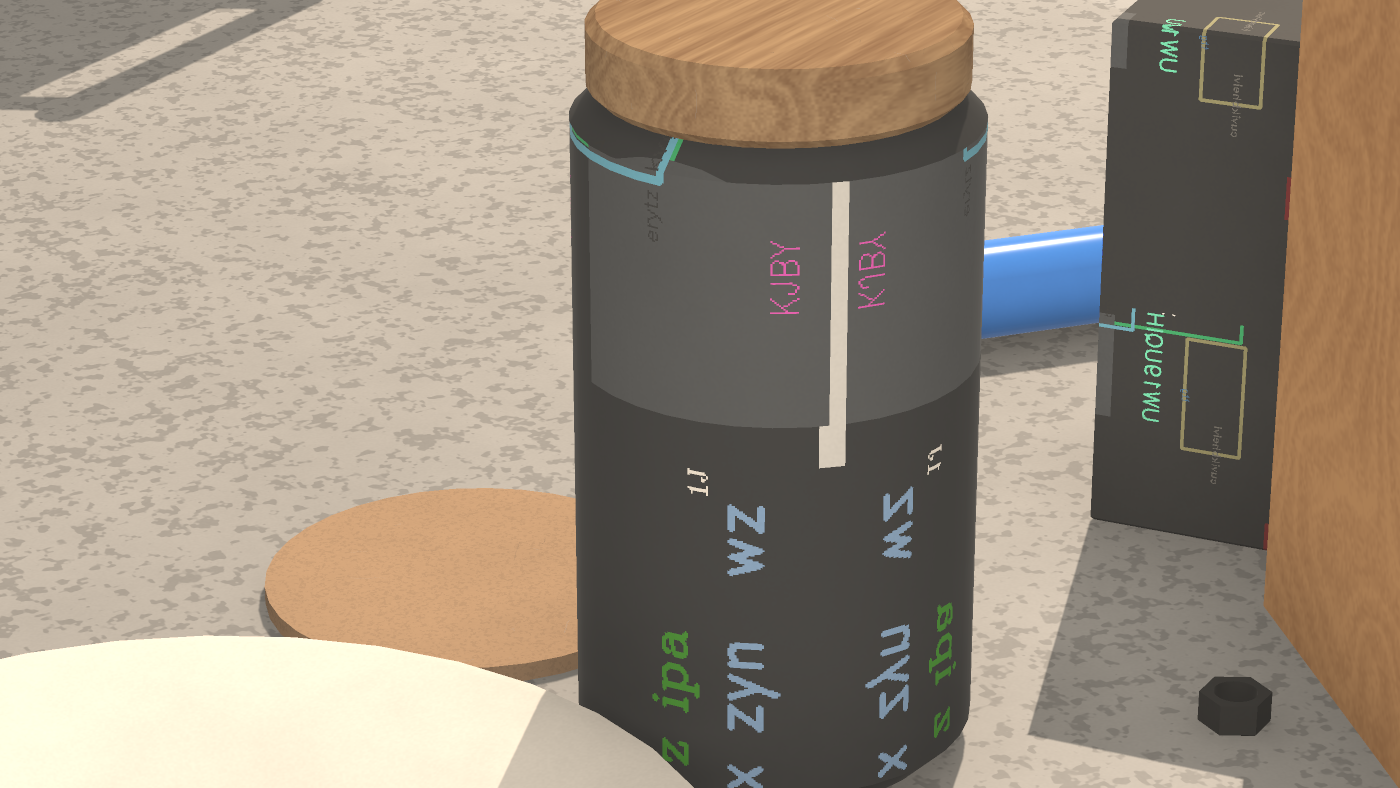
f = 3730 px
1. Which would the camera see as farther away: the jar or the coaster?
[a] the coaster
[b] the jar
a
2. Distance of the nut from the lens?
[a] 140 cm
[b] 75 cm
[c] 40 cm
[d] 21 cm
b
